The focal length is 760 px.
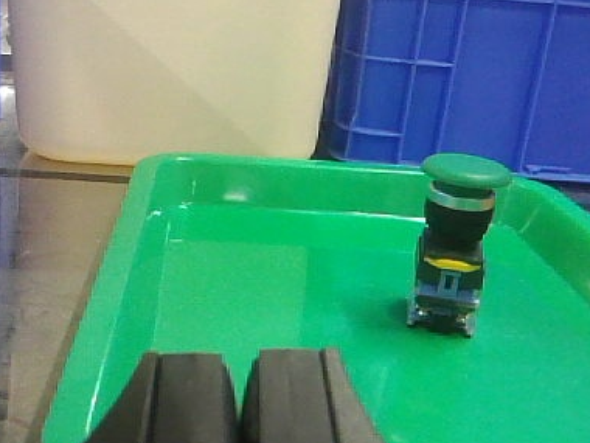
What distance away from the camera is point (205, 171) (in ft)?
1.558

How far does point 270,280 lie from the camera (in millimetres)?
388

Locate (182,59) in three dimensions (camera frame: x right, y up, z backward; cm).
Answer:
(-7.6, 10.9, -50.9)

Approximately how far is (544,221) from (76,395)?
321mm

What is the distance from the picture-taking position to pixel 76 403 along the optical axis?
22.2 centimetres

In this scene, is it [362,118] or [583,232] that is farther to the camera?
[362,118]

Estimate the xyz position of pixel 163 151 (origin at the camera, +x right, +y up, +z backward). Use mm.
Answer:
(-93, 49, -535)

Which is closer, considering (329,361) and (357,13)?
(329,361)

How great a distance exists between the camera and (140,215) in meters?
0.372

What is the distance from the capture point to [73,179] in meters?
0.502

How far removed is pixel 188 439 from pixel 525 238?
41.5cm

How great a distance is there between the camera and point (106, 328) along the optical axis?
263 mm

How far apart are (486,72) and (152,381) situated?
1.677ft

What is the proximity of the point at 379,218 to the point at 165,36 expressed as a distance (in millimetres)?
184

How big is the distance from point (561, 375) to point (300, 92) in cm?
27.9

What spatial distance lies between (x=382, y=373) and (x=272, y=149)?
10.36 inches

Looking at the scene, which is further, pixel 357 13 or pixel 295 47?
pixel 357 13

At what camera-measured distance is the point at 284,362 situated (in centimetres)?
10.3

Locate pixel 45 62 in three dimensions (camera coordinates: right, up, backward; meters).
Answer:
(-0.167, 0.106, -0.501)

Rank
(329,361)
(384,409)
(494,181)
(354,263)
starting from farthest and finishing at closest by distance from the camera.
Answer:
(354,263)
(494,181)
(384,409)
(329,361)

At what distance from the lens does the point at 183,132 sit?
1.741 feet

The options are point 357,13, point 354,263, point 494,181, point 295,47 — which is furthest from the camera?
point 357,13

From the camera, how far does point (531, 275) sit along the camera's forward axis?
0.425 meters
